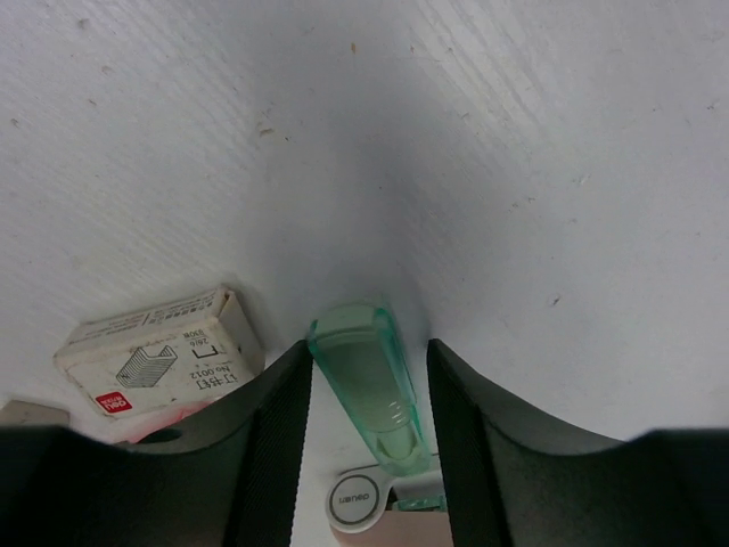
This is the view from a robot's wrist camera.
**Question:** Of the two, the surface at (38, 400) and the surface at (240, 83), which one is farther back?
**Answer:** The surface at (38, 400)

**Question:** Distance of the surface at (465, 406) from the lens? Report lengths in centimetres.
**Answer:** About 8.8 centimeters

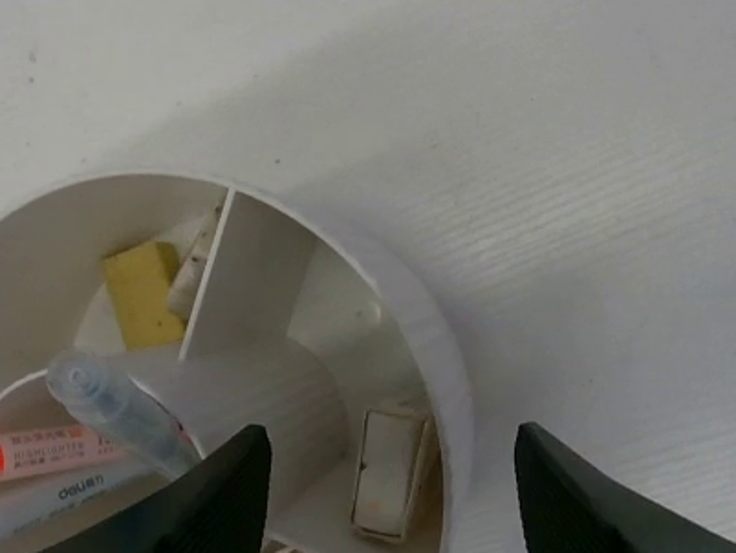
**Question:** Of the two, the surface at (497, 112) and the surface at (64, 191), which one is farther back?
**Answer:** The surface at (497, 112)

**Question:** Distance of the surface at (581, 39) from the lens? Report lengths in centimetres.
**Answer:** About 24.0 centimeters

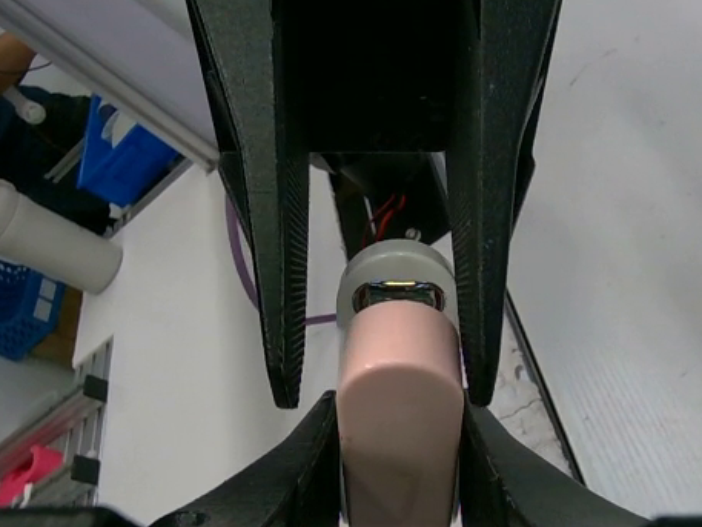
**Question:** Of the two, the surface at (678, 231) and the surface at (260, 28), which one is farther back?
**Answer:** The surface at (678, 231)

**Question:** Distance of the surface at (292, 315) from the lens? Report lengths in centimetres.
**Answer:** About 10.8 centimeters

